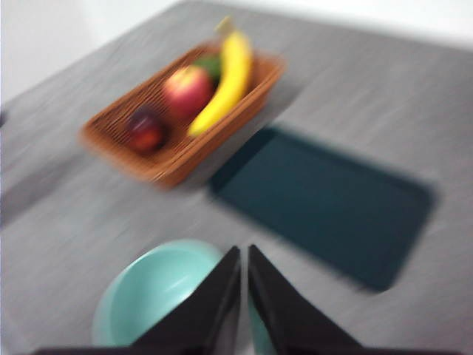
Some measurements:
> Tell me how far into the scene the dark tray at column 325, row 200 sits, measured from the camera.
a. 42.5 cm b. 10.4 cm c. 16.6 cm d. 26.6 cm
a. 42.5 cm
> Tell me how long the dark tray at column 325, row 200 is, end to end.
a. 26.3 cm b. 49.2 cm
a. 26.3 cm
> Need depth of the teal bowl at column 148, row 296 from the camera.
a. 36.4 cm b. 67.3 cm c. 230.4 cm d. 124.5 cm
a. 36.4 cm
